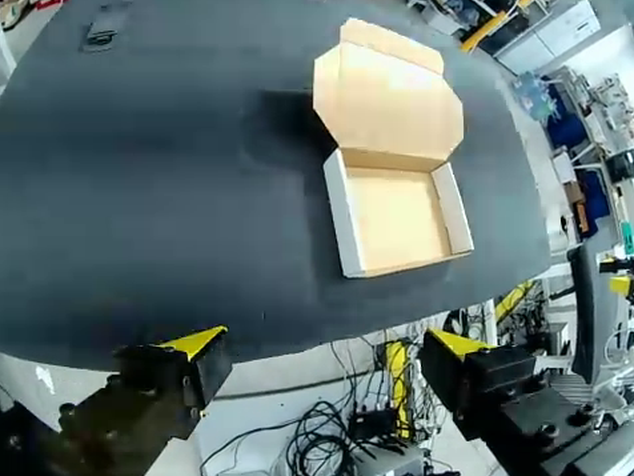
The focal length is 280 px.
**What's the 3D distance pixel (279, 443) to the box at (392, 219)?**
about 36.2in

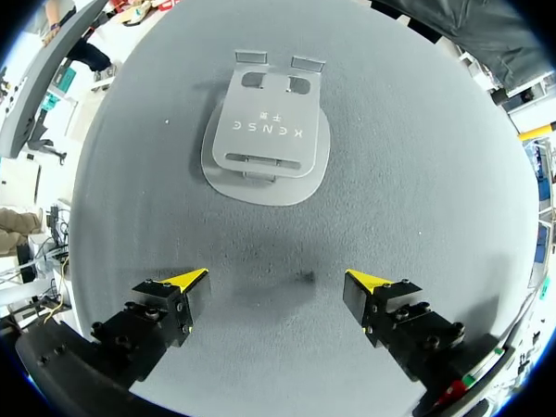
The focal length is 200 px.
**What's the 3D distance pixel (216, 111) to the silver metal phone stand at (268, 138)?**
about 2.0in

